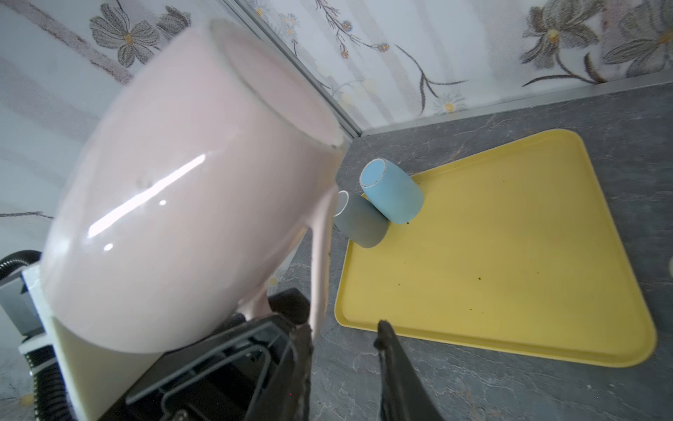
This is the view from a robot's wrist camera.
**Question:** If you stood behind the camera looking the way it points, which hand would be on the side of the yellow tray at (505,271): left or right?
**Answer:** right

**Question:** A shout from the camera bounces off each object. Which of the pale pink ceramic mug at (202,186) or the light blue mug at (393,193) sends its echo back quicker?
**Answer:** the pale pink ceramic mug

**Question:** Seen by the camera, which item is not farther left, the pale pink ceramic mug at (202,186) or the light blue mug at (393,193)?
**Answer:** the light blue mug

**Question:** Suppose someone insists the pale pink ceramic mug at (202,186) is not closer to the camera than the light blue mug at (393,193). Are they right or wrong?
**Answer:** wrong

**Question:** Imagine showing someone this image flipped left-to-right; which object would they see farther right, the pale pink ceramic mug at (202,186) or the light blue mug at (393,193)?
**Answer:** the pale pink ceramic mug

